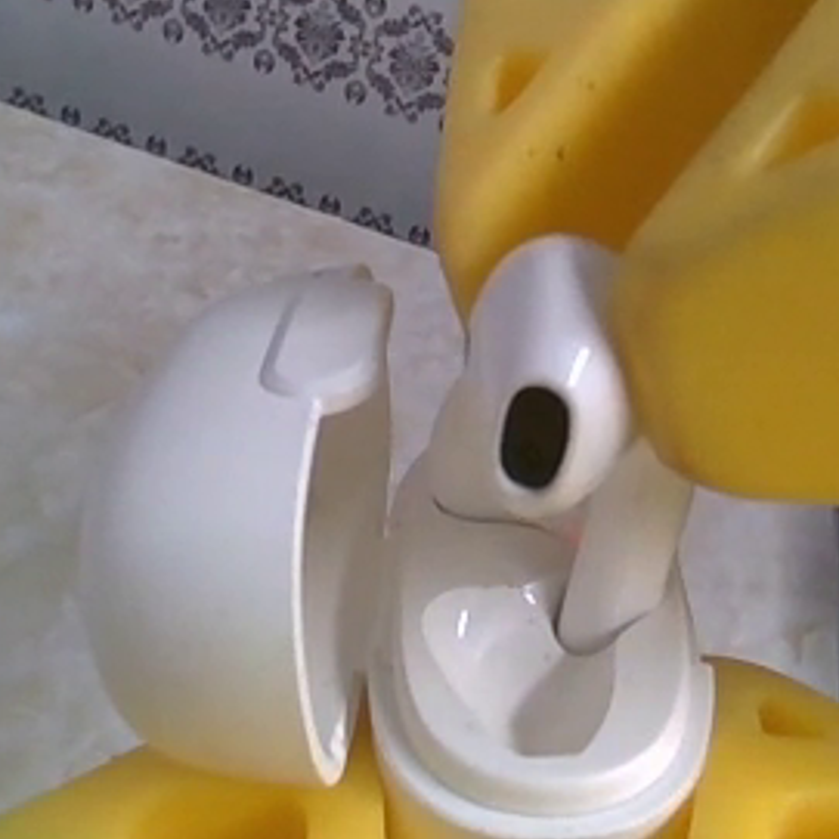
the lid at pixel (239, 506) grasp width: 0.7 in
the lid at pixel (239, 506) long side: 1.2 in
